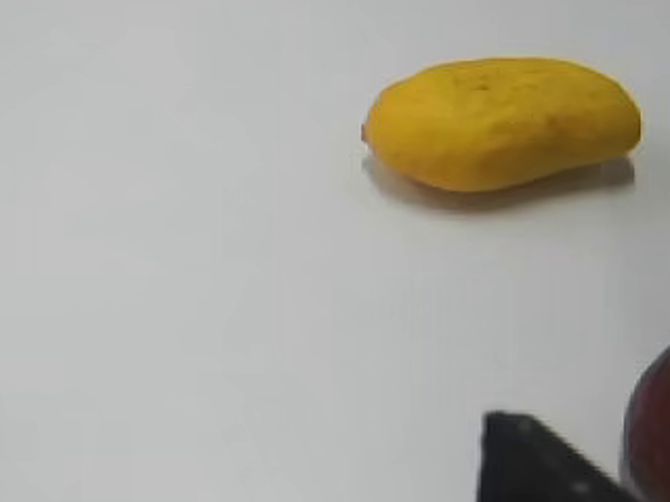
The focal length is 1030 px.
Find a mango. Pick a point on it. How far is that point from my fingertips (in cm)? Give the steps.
Where the fingertips would meet: pixel (222, 491), depth ≈ 12.0 cm
Mango: pixel (505, 124), depth ≈ 44.2 cm
Ahead = object depth − fingertip depth = 44.2 − 12.0 = 32.2 cm
Right of the fingertips ≈ 12.7 cm
Down from the fingertips ≈ -7.0 cm
Straight-line distance = √(ahead² + right² + down²) = √(32.2² + 12.7² + (-7.0)²) = 35.3 cm
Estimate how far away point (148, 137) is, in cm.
52.3
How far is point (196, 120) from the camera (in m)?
0.529
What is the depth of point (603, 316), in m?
0.428
